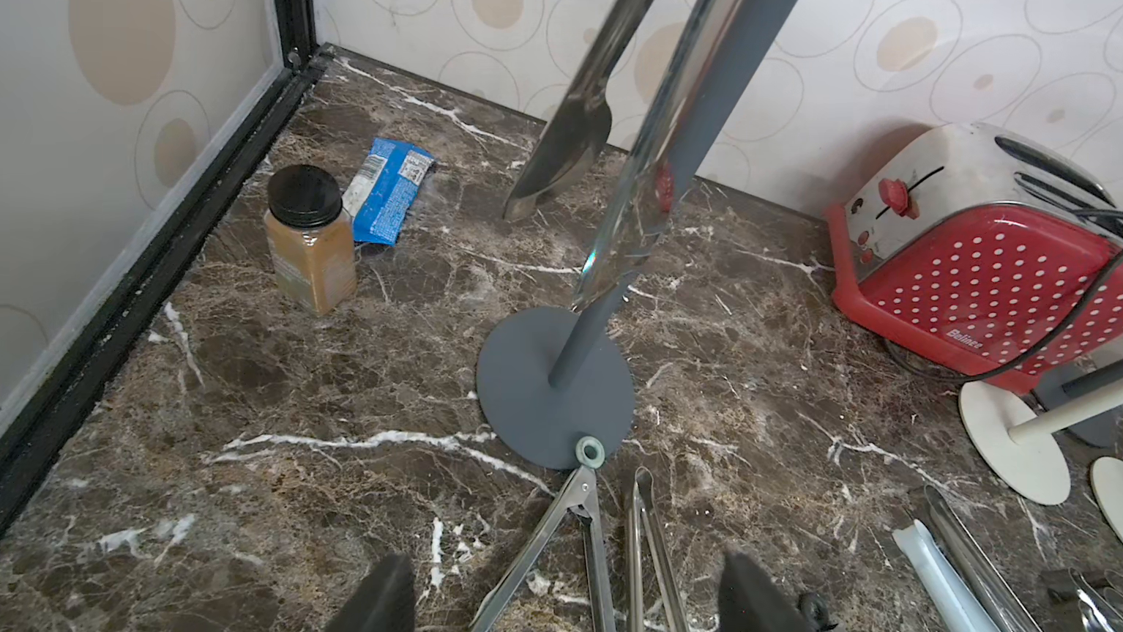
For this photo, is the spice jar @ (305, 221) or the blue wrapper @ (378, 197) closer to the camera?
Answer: The spice jar
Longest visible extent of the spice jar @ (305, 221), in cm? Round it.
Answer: About 10 centimeters
